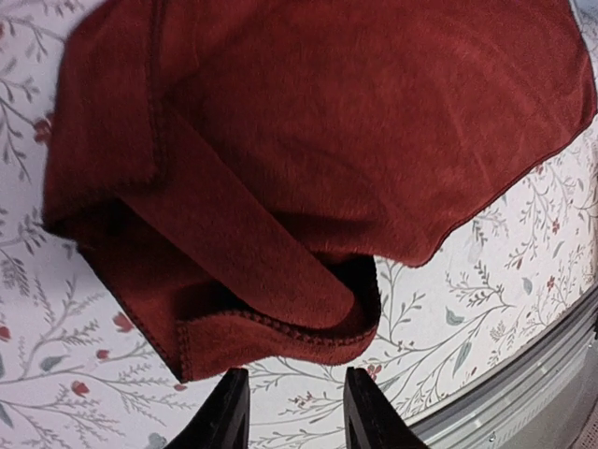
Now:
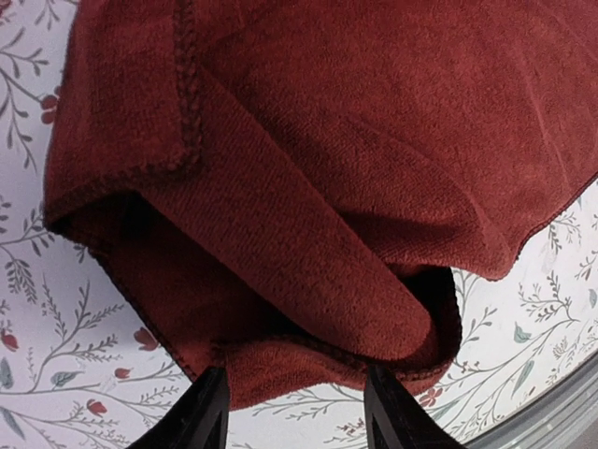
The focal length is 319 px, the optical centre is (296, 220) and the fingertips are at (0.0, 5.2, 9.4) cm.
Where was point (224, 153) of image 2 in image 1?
[184, 169]
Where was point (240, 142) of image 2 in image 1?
[195, 161]
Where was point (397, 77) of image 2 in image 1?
[324, 101]
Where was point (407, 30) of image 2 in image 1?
[335, 61]
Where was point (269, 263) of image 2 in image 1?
[217, 250]
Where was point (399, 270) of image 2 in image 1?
[325, 258]
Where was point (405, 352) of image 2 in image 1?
[330, 322]
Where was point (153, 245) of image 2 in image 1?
[128, 242]
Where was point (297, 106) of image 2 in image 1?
[240, 129]
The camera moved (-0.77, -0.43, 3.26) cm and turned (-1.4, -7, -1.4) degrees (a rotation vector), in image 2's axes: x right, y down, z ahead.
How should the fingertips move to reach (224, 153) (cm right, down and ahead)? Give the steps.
Match in image 1: (184, 169)
Lens distortion: small
Corrected for the turn = (184, 169) rotated by (1.4, 7, 1.4) degrees = (227, 161)
Parallax in y = 161 - 153 = 8 px, too small to triangulate
Depth by eye ≈ 8.2 cm
Right of the camera = (x - centre x) * depth / focal length = (224 - 296) * 8.2 / 319 = -1.9 cm
Down from the camera = (y - centre y) * depth / focal length = (153 - 220) * 8.2 / 319 = -1.7 cm
Offset = (right, down, depth) - fingertips = (-1.9, -1.7, 8.2) - (0.0, 5.2, 9.4) = (-1.9, -6.9, -1.2) cm
Would closing now pinch that exact spot? no
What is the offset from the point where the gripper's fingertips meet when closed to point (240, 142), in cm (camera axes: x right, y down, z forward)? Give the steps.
Match in image 1: (195, 161)
Lens distortion: too large to triangulate
Depth by eye ≈ 8.5 cm
Right of the camera = (x - centre x) * depth / focal length = (240 - 296) * 8.5 / 319 = -1.5 cm
Down from the camera = (y - centre y) * depth / focal length = (142 - 220) * 8.5 / 319 = -2.1 cm
Offset = (right, down, depth) - fingertips = (-1.5, -2.1, 8.5) - (0.0, 5.2, 9.4) = (-1.5, -7.3, -0.9) cm
Would closing now pinch that exact spot? no
